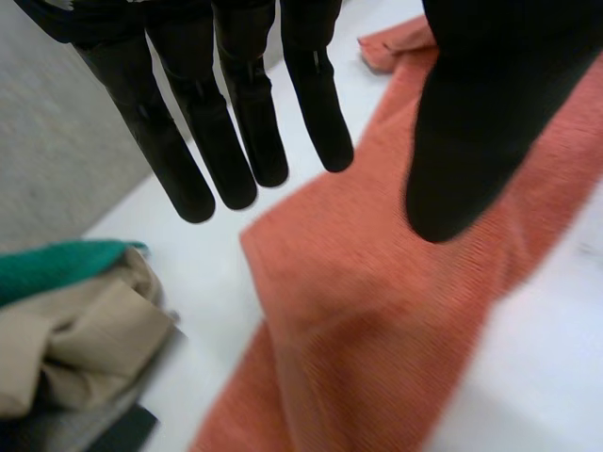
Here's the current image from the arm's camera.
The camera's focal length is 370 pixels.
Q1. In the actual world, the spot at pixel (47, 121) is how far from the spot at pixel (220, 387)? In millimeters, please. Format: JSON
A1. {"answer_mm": 529}

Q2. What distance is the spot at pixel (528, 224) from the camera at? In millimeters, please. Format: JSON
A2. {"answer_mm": 203}

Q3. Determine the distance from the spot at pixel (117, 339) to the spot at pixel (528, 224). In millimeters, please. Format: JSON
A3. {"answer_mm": 263}

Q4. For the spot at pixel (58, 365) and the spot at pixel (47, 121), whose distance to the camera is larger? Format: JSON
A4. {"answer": "spot at pixel (47, 121)"}

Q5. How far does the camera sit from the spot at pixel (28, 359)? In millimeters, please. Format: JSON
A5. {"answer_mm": 218}

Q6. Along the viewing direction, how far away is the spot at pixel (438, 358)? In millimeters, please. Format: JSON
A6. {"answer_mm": 177}

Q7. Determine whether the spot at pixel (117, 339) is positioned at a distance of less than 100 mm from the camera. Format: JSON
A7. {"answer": false}

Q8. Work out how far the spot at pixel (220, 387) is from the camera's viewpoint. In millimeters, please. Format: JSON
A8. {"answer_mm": 241}

